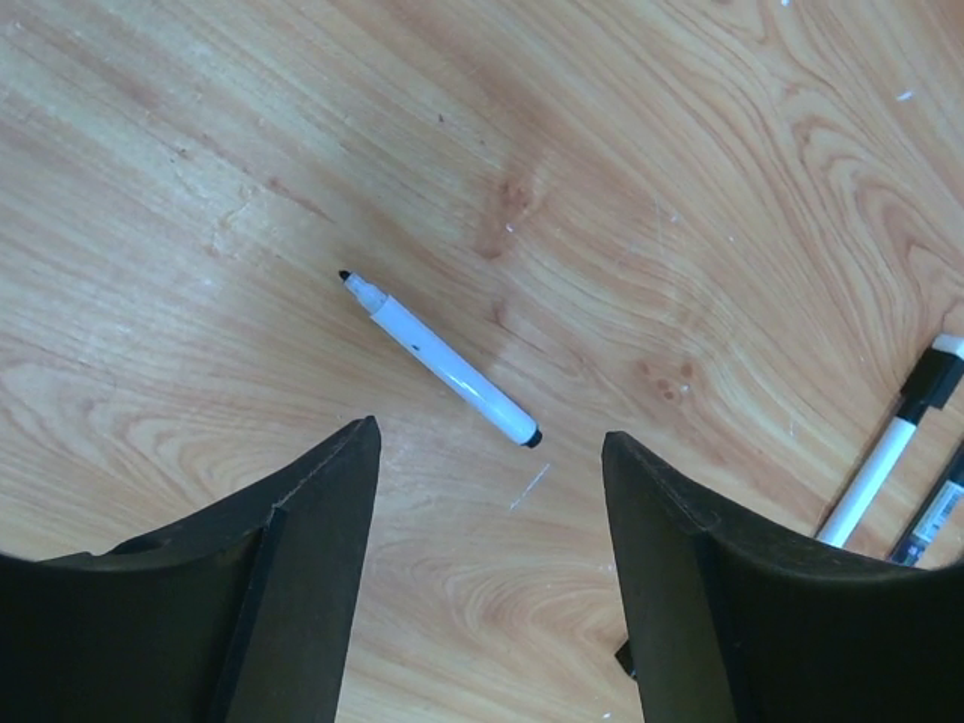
[request] In the direction the gripper is pointing, how far off is the white pen at (389, 315)? No need to be exact. Reply in plain English.
[reply] The white pen at (389, 315) is 43 millimetres ahead.
[request] Is the white pen at (389, 315) left or right of the robot hand? Reply in plain English.
[reply] Left for the white pen at (389, 315).
